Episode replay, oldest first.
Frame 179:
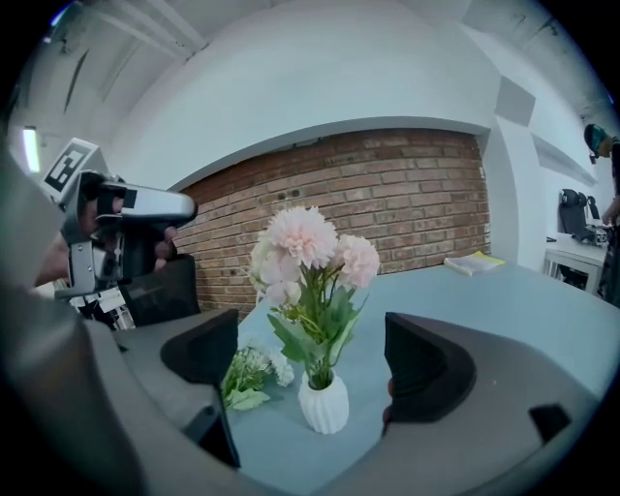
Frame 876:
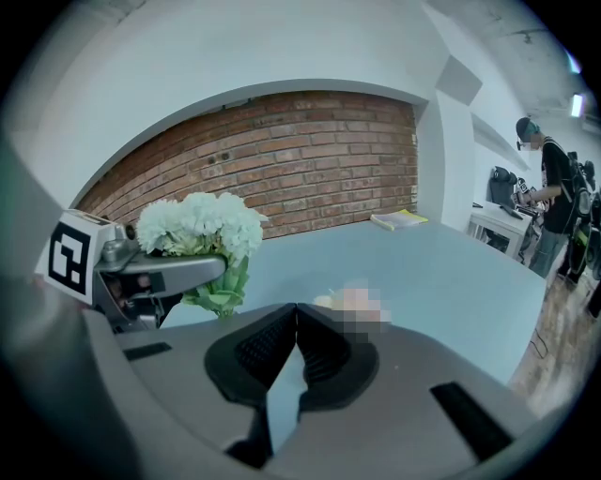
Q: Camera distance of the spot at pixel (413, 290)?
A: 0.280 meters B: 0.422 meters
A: A: 0.280 meters
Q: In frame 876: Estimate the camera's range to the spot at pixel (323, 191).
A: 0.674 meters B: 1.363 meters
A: A: 0.674 meters
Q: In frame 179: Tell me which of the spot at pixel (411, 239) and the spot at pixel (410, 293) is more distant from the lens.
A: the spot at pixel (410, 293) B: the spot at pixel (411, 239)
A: B: the spot at pixel (411, 239)
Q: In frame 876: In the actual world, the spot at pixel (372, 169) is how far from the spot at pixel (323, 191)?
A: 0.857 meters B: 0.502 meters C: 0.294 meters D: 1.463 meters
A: C: 0.294 meters
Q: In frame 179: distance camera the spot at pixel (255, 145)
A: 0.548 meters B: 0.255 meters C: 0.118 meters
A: A: 0.548 meters
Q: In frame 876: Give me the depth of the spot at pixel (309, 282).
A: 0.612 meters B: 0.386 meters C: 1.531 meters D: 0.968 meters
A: B: 0.386 meters
